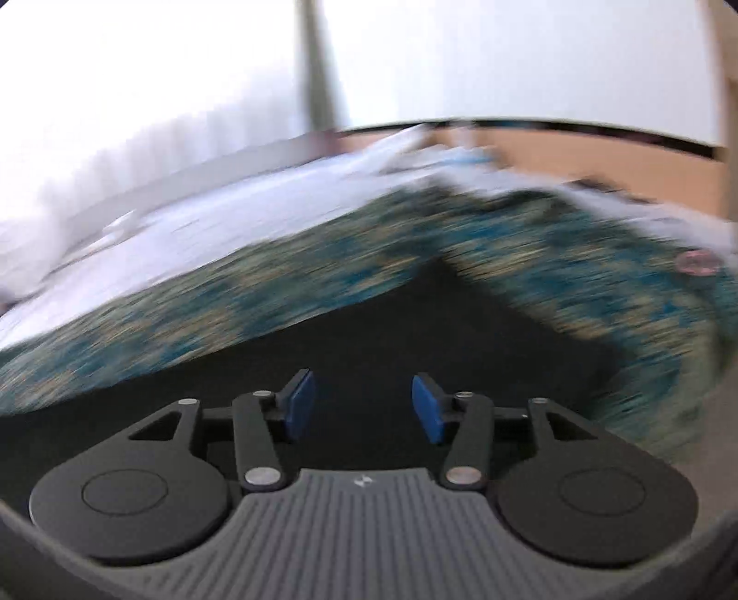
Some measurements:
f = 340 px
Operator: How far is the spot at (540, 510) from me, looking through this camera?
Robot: ~43 mm.
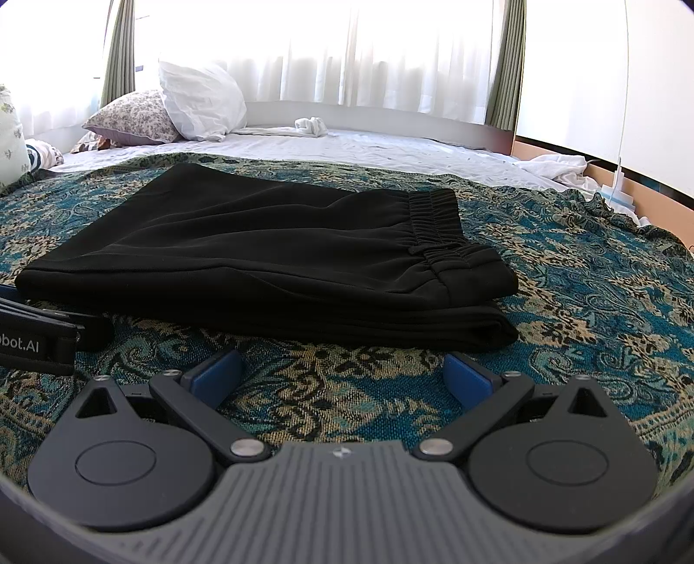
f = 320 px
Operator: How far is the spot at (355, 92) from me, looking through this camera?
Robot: ~1516 mm.
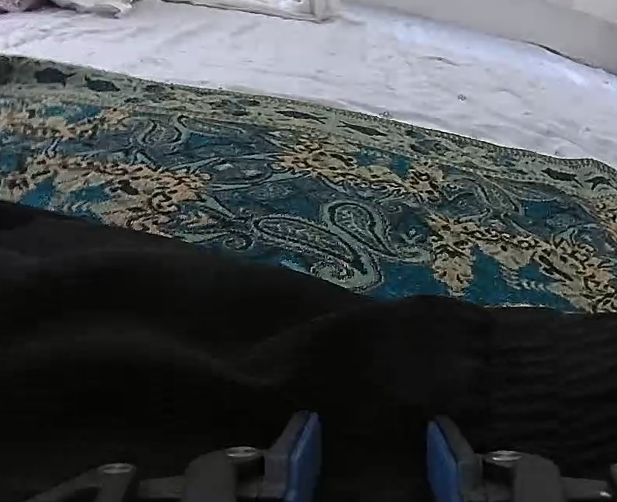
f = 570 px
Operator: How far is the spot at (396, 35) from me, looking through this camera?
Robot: ~1062 mm.
